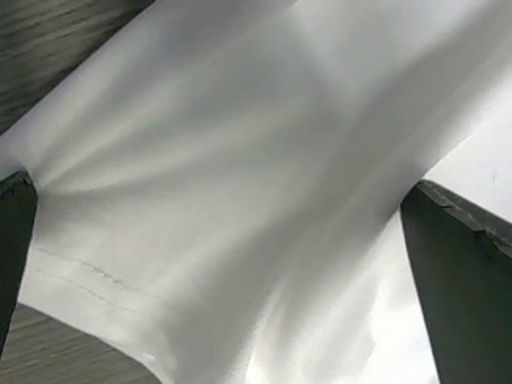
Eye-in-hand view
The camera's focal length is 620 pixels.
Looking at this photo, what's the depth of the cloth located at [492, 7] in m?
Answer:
0.131 m
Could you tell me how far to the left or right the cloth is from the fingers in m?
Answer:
Right 0.058 m
